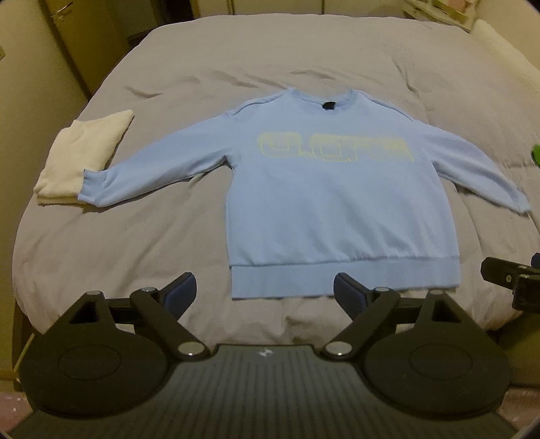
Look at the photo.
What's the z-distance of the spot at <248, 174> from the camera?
about 48.1 centimetres
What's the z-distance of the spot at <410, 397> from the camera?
about 3.9 centimetres
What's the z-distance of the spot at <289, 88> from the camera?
about 61.6 centimetres
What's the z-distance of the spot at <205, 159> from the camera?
about 50.5 centimetres
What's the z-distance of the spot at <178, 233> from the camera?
about 44.8 centimetres
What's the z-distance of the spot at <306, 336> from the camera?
about 36.1 centimetres
